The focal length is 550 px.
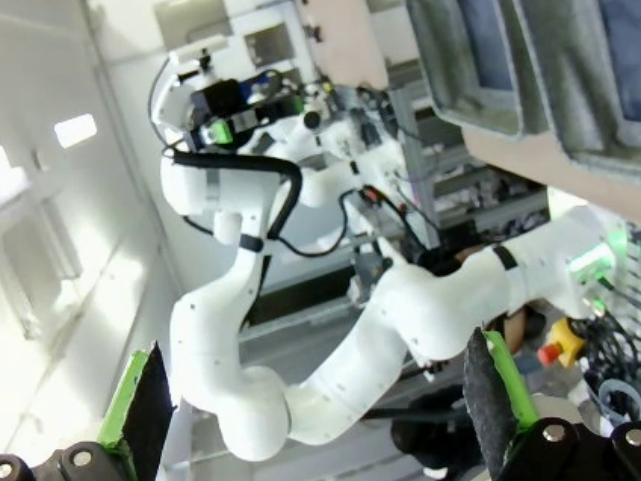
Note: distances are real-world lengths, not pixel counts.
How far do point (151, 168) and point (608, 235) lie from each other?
5454 millimetres

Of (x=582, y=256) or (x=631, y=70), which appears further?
(x=582, y=256)

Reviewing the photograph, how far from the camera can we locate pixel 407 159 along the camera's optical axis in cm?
184.1

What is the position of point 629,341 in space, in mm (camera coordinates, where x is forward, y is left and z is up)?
(822, -520, -173)

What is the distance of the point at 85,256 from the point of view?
138.96 inches

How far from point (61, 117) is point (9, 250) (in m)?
1.661

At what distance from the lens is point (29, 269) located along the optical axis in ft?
8.875

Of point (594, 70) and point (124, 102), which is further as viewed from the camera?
point (124, 102)

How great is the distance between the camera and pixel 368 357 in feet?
2.959

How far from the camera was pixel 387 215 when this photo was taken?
7.303 feet

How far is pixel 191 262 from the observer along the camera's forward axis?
577.0cm

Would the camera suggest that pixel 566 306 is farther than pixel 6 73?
No

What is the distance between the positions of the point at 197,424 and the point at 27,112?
299.3 cm

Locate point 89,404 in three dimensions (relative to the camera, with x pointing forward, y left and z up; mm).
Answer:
(2746, 1237, -909)

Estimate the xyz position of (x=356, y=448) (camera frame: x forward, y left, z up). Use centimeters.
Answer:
(409.5, -29.0, -161.2)

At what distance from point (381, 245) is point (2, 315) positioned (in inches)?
69.71

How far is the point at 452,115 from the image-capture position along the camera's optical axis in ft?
2.756

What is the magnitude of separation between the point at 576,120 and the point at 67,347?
2821 mm

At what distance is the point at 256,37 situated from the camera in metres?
5.559

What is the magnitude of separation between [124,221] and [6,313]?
2420 mm

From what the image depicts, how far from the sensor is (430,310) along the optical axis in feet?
2.723

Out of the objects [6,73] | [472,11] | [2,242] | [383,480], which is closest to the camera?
[472,11]

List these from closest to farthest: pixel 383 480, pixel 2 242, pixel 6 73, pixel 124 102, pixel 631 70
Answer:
pixel 631 70
pixel 2 242
pixel 6 73
pixel 383 480
pixel 124 102
